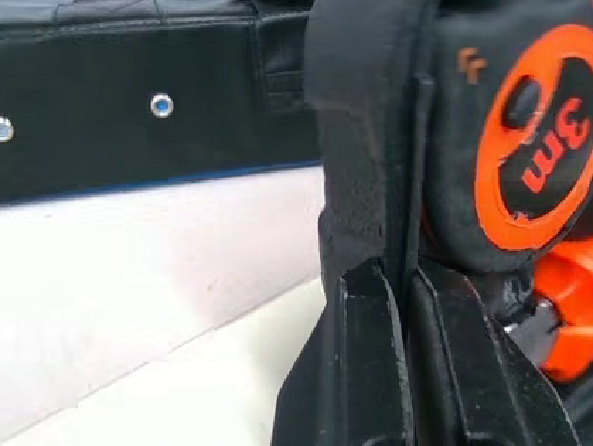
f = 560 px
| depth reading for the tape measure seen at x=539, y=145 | 9.3cm |
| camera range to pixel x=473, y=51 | 7.7cm |
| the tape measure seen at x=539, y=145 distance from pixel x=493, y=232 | 1.7cm |
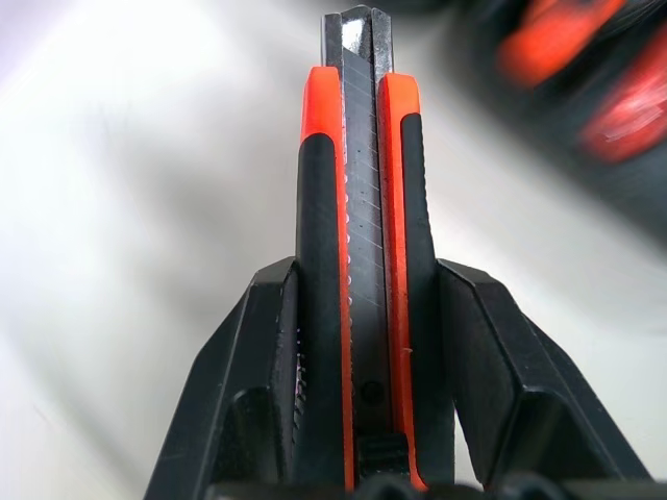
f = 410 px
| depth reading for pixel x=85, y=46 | 16.1cm |
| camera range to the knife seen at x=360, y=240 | 9.6cm |
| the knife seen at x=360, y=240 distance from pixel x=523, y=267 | 6.4cm |
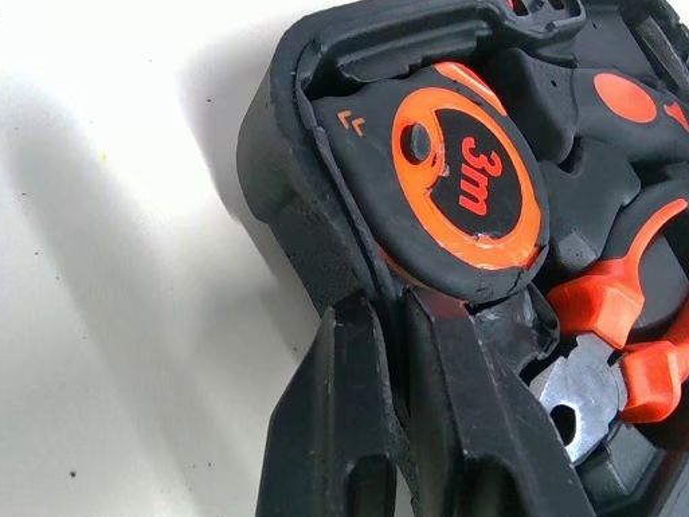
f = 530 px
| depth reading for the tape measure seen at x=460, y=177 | 11.1cm |
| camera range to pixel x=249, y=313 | 11.7cm |
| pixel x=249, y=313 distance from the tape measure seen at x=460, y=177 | 5.4cm |
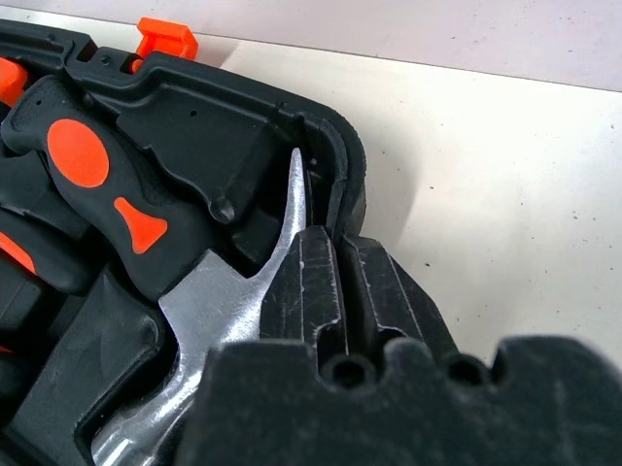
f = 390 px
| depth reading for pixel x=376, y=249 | 10.6cm |
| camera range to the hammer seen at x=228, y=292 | 11.2cm |
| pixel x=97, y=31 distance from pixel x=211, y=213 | 15.3cm |
